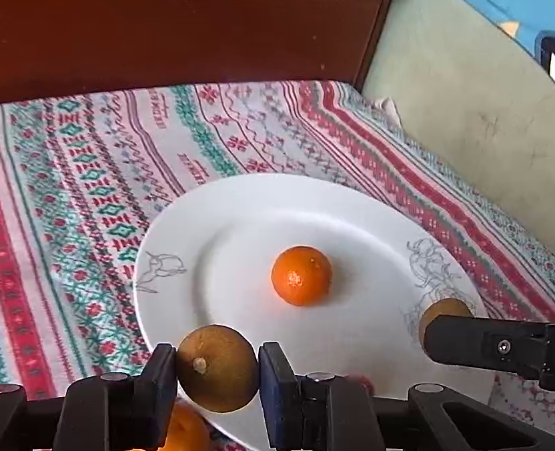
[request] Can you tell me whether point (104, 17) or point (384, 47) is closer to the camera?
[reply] In this photo, of point (104, 17) and point (384, 47), the one closer to the camera is point (104, 17).
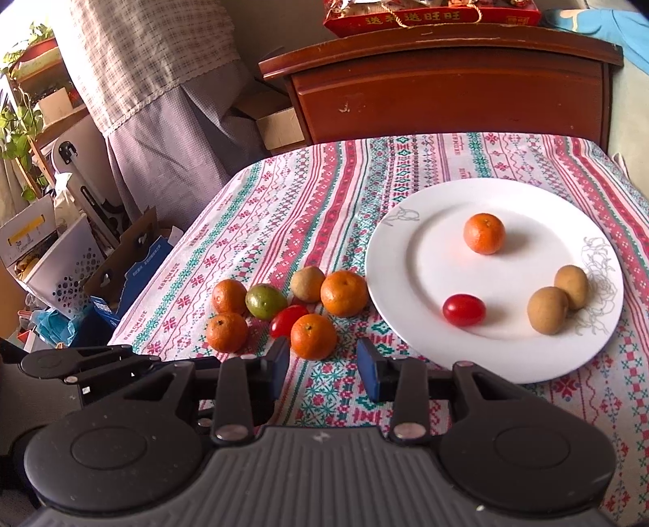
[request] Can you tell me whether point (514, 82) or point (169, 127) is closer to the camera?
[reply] In this photo, of point (514, 82) and point (169, 127), the one closer to the camera is point (514, 82).
